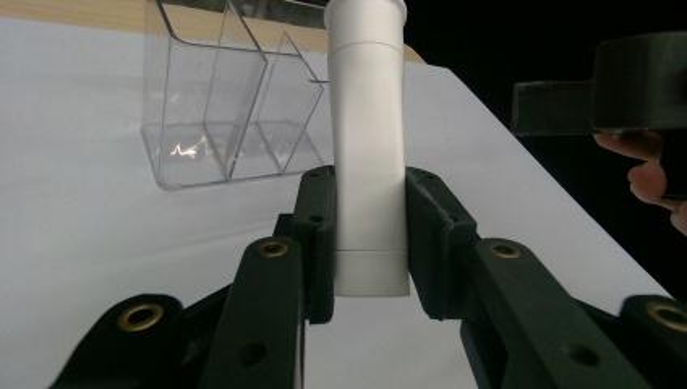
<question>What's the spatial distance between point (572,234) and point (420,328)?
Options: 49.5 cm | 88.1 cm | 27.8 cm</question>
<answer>27.8 cm</answer>
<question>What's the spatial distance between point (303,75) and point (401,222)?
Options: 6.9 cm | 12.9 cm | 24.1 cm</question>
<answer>12.9 cm</answer>
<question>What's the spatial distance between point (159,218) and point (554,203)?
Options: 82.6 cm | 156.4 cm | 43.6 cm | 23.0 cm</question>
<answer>43.6 cm</answer>
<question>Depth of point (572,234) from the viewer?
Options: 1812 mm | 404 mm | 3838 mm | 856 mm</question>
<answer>404 mm</answer>
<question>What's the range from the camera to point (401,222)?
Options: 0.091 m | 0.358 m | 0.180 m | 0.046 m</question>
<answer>0.091 m</answer>
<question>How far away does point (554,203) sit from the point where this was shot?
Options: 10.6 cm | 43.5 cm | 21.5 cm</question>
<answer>43.5 cm</answer>
